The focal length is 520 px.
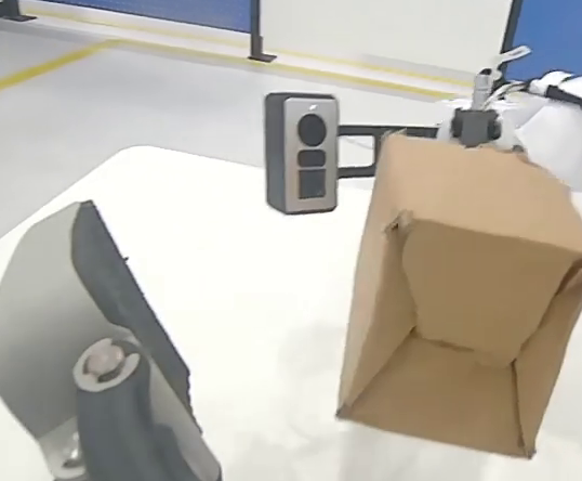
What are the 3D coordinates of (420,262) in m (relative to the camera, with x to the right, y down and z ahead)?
(0.040, 0.007, 0.160)

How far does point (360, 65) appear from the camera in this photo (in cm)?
299.7

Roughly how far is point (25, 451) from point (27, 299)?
290mm

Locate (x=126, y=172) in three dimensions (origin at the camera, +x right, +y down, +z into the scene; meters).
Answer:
(-0.177, -0.075, 0.613)

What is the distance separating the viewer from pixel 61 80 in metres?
2.56

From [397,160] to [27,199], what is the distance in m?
1.72

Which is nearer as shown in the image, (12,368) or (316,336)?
(12,368)

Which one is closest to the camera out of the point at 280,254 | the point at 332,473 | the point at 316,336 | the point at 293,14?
the point at 332,473

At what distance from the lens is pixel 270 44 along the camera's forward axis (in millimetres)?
3079

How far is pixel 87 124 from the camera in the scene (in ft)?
7.17

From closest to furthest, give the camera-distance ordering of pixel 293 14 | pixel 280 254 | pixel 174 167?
pixel 280 254 → pixel 174 167 → pixel 293 14

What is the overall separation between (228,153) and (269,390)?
5.717 ft

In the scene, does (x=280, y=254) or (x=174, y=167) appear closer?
(x=280, y=254)

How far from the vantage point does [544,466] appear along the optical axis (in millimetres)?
327

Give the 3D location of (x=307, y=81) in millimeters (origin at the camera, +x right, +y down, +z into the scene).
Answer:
(85, -852, 2804)

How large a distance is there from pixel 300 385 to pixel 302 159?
6.83 inches

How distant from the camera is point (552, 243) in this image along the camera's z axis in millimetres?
143

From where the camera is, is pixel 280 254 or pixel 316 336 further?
pixel 280 254

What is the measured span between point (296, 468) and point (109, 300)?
0.27m

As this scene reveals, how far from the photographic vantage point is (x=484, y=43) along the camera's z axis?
2.68 metres

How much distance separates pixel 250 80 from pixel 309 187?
102.94 inches

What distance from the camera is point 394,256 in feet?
0.53

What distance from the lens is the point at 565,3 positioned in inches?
95.41
